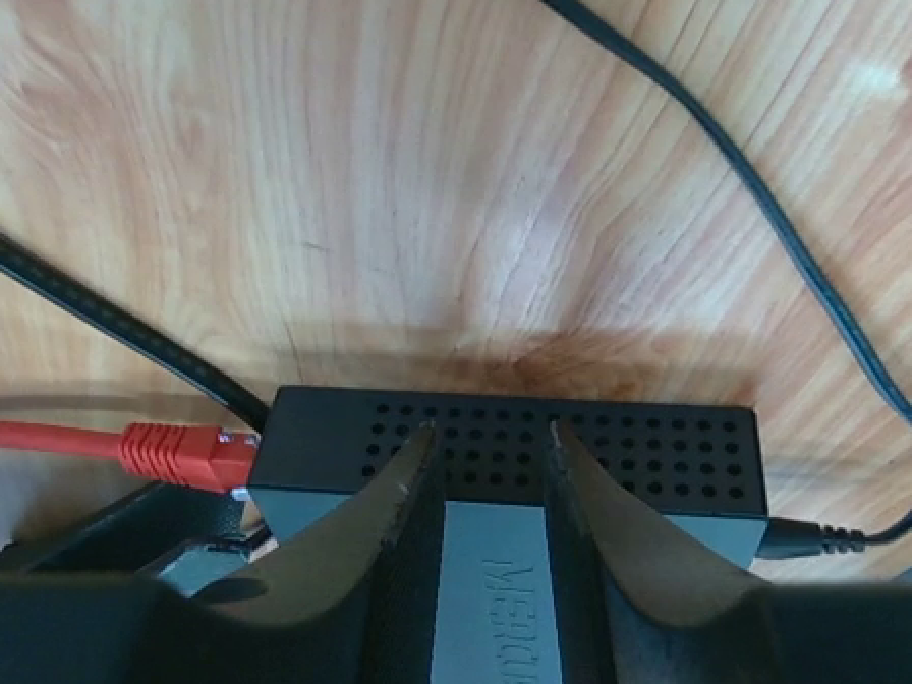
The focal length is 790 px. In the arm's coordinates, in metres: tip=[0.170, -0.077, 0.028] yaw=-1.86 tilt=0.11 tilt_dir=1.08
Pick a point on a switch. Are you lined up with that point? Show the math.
Switch: at (672, 448)
Going straight down, the gripper lands at: (503, 378)
Error right in the image: about 0.034 m
Error up in the image: about -0.005 m
Image right, in the arm's axes = (cos(yaw), sin(yaw)) = (cos(-1.86), sin(-1.86)) = (-0.285, -0.958)
Image up, in the arm's axes = (-sin(yaw), cos(yaw)) = (0.958, -0.285)
Move = error right * image right + error up * image up = 0.034 * (-0.285, -0.958) + (-0.005) * (0.958, -0.285) = (-0.014, -0.031) m
Target = tip + move = (0.170, -0.077) + (-0.014, -0.031) = (0.156, -0.108) m
Length of the move = sqrt((-0.014)^2 + (-0.031)^2) = 0.034 m
Lined up (within 0.02 m)? 0.034 >= 0.02, so no
